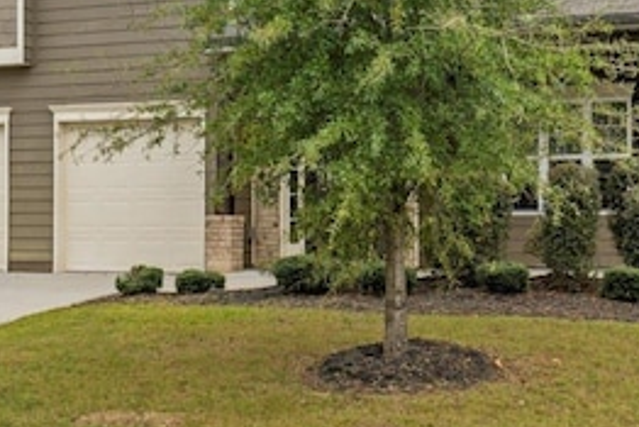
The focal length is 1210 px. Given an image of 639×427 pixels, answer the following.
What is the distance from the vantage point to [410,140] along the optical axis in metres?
7.74

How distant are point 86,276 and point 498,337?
7.92 meters

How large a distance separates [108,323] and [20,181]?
6454 mm

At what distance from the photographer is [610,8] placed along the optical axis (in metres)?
13.9

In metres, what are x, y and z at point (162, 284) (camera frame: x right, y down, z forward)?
(-1.96, 0.88, 15.15)

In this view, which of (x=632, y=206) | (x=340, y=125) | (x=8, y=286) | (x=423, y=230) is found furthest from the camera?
(x=8, y=286)

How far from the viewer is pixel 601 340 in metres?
10.5

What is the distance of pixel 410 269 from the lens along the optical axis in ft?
44.7

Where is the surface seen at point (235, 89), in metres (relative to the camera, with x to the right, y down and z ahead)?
(-0.59, -0.88, 8.52)

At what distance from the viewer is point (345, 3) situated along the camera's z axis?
25.6 ft

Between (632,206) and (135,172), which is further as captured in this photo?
(135,172)

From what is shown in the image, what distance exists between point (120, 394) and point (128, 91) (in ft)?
28.8

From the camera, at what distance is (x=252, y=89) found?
8303mm

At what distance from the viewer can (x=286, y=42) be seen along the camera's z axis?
826 centimetres

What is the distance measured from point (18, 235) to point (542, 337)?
31.6 feet

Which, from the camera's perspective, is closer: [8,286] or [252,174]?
[252,174]

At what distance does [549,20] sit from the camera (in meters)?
8.50

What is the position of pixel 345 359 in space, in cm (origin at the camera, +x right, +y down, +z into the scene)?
(19, 110, 933)

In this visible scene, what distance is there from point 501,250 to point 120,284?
4561 mm

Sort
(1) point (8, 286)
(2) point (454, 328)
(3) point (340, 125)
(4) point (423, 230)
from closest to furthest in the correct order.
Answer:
(3) point (340, 125), (4) point (423, 230), (2) point (454, 328), (1) point (8, 286)

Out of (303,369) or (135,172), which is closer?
(303,369)

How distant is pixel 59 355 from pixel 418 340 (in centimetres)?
307

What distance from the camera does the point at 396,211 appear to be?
29.0 ft
